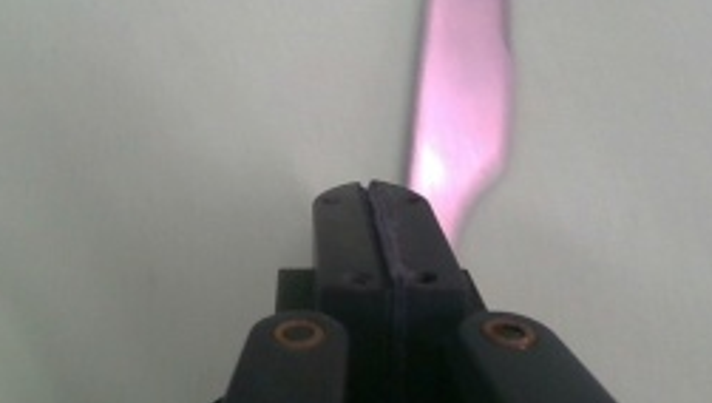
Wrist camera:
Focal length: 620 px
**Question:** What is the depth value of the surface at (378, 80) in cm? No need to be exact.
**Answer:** 15

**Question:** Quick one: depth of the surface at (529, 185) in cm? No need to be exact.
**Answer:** 14

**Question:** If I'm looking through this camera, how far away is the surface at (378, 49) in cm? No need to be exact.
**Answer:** 15

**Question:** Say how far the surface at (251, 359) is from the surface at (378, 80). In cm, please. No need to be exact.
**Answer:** 9

